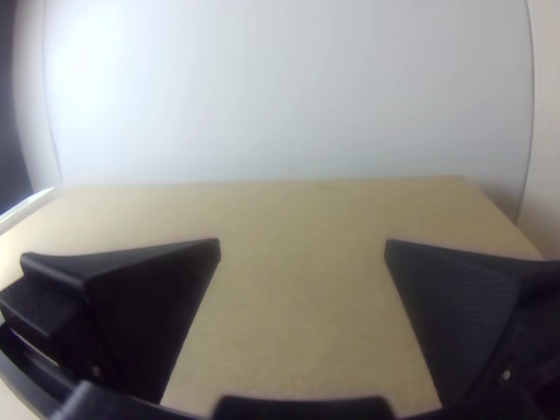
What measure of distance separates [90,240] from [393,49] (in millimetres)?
774

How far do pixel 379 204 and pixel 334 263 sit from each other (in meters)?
0.169

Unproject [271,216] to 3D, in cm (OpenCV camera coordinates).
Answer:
(-1.4, 1.1, 44.9)

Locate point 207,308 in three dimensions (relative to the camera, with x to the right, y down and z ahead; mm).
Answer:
(-80, 109, 272)

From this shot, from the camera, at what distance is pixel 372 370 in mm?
180

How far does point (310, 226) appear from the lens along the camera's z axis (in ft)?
1.324

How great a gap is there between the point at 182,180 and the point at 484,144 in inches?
34.84

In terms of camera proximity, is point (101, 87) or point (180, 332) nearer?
point (180, 332)

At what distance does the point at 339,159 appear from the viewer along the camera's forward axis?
654 millimetres

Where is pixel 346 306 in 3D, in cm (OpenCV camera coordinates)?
(6.5, 9.8, 25.2)

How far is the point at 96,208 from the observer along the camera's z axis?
0.575 m

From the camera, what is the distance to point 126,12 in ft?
1.854

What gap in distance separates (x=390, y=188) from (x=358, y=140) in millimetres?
193

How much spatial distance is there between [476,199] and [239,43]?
2.092ft

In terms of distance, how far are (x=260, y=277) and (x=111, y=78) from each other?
2.683 feet

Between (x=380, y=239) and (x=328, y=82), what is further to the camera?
(x=328, y=82)

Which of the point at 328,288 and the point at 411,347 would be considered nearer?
the point at 411,347

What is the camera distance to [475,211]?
0.356 m

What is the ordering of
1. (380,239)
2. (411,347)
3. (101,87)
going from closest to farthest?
(411,347) < (380,239) < (101,87)

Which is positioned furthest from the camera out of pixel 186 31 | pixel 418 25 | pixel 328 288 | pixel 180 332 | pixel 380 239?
pixel 186 31

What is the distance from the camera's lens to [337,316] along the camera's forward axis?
0.796 feet

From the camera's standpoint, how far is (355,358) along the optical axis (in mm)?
195

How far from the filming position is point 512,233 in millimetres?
280
